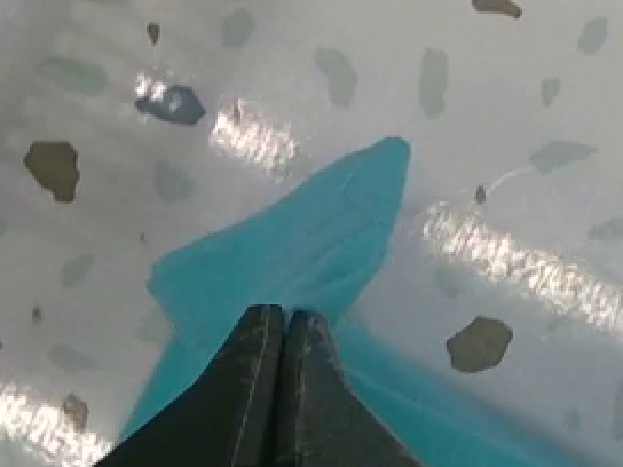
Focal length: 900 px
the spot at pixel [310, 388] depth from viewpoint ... 4 in
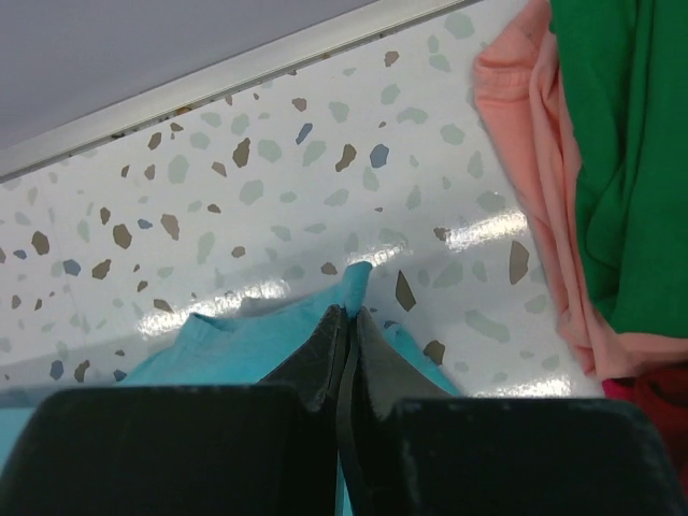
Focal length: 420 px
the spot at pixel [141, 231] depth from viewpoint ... 12 in
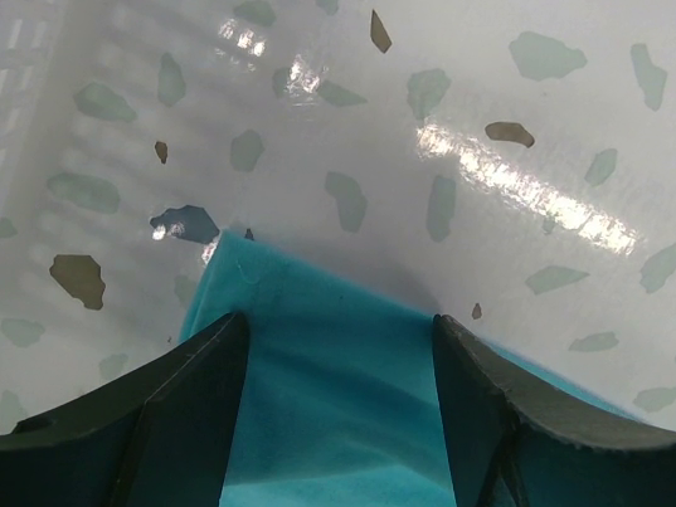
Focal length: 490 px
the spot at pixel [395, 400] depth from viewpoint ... 6 in
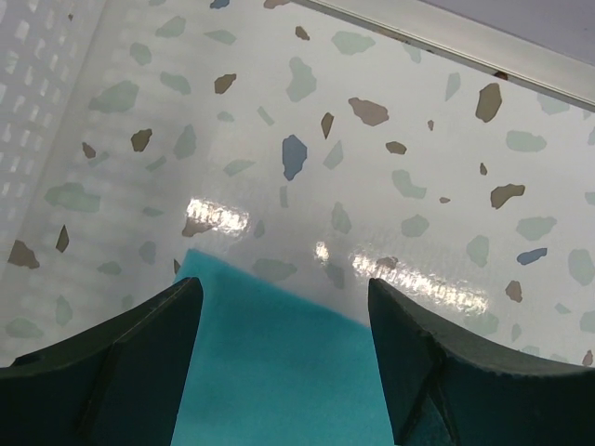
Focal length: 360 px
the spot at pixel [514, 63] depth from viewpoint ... 7 in
